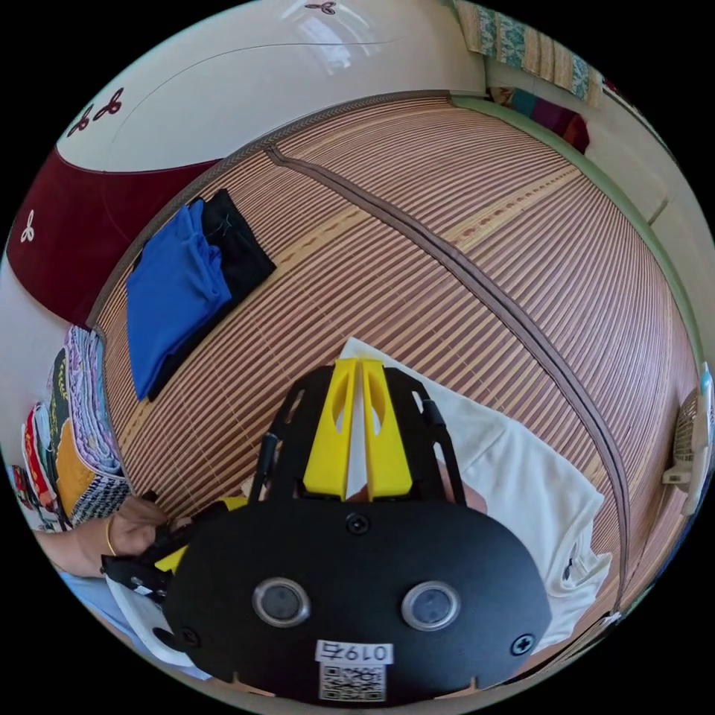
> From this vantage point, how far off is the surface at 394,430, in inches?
3 in
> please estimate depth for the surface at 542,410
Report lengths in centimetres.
18 cm
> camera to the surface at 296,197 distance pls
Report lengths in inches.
13 in
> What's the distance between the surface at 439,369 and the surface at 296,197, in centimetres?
40 cm
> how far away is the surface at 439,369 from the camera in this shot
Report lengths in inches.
8 in
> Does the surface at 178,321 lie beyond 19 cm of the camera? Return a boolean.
True
